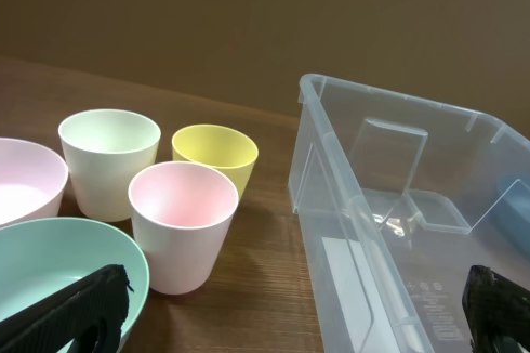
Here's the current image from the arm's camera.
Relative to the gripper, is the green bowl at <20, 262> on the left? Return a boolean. true
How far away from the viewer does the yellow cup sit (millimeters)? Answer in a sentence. The image puts the yellow cup at a depth of 348 mm.
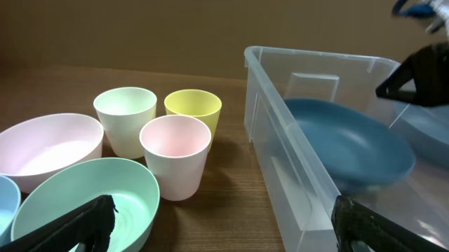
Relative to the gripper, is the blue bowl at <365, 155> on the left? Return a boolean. false
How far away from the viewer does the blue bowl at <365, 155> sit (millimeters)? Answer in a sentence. The image puts the blue bowl at <365, 155> at a depth of 339 mm.
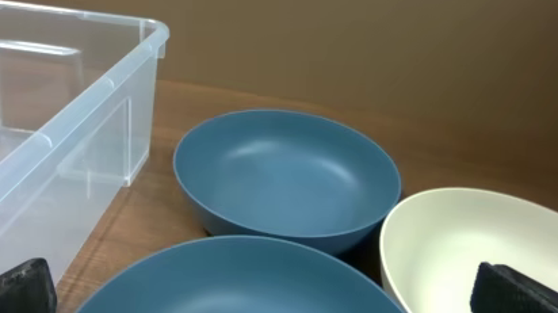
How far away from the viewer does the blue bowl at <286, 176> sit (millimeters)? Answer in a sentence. The image puts the blue bowl at <286, 176> at a depth of 456 mm.
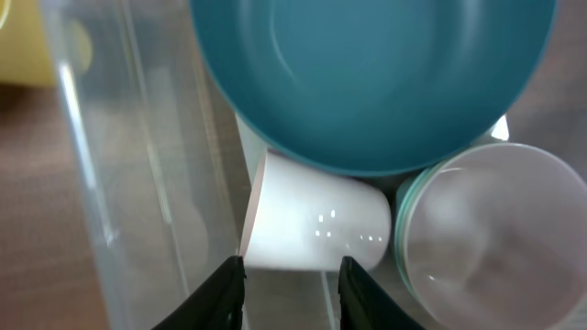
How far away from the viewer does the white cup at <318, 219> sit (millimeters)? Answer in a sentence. The image puts the white cup at <318, 219> at a depth of 165 mm.
